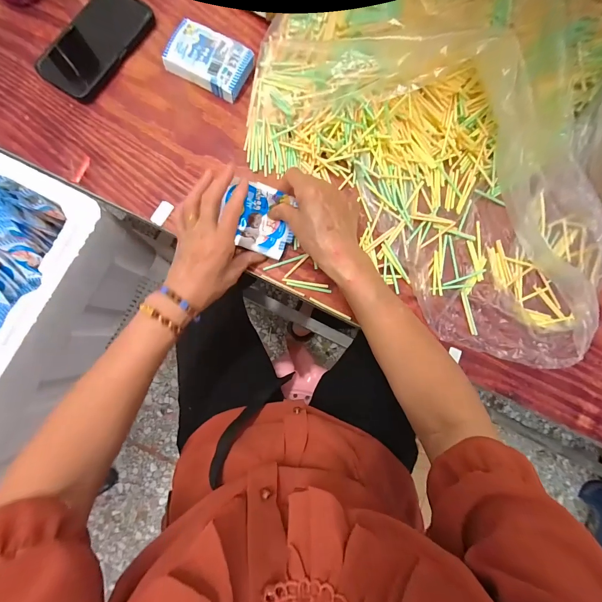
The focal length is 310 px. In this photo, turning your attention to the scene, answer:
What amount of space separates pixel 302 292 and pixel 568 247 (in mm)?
394

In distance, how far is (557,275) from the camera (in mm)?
406

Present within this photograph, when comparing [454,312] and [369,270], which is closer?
[369,270]

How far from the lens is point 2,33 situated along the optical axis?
42.1cm

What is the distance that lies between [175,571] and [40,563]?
9.1 cm

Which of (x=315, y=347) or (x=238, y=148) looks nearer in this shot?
(x=238, y=148)

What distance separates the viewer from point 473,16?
35.9cm

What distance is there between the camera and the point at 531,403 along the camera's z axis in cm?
42.5

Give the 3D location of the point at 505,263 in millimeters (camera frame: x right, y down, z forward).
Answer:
(294, -54, 443)

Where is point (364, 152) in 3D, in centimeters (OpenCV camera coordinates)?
(8.9, -20.8, 43.1)

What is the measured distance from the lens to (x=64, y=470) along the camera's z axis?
263 mm

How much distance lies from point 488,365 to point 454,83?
1.263 ft

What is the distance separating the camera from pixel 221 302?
541mm

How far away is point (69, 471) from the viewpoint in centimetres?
26.5

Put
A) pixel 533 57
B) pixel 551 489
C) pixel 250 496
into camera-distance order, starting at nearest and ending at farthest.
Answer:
pixel 250 496 → pixel 533 57 → pixel 551 489

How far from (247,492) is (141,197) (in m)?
0.38

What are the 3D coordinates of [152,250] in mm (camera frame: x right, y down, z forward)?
(-279, -94, 578)

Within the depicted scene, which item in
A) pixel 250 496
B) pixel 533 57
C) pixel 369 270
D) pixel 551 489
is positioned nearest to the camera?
pixel 250 496

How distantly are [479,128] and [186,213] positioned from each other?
421 millimetres

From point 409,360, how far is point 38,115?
0.57 meters

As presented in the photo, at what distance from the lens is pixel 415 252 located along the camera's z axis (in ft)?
1.40

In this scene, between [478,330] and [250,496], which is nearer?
[250,496]

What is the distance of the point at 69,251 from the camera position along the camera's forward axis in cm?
38.7
